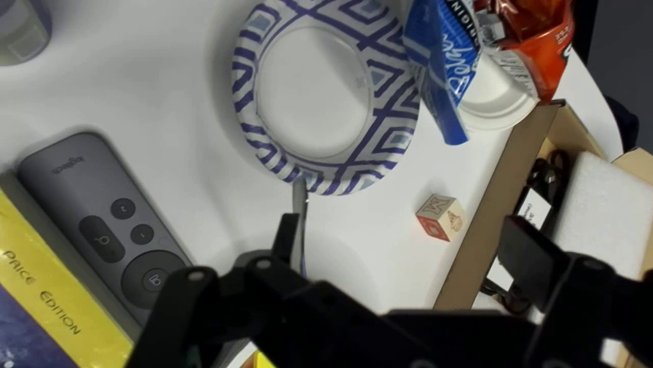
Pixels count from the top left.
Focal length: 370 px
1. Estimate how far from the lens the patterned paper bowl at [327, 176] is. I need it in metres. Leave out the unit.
0.268
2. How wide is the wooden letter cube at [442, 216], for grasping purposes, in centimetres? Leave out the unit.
4.1
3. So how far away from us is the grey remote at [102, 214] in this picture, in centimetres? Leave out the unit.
22.1
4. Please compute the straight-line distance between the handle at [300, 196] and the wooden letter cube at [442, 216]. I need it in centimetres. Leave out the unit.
19.1
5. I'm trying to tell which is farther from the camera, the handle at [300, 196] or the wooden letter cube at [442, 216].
wooden letter cube
